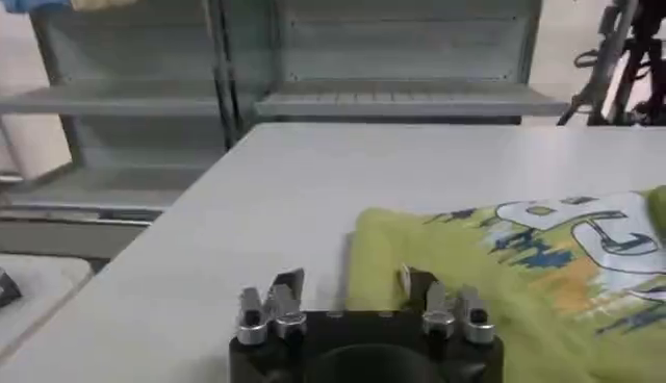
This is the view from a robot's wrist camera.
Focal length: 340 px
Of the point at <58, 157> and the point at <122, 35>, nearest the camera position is the point at <122, 35>.
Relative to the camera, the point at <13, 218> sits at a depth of 1178 millimeters.
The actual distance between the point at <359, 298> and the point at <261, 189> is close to 202 millimeters.
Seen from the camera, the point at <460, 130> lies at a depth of 552 millimeters.
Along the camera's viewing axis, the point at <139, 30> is 1306 millimeters out.
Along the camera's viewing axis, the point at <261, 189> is 372 millimeters out.
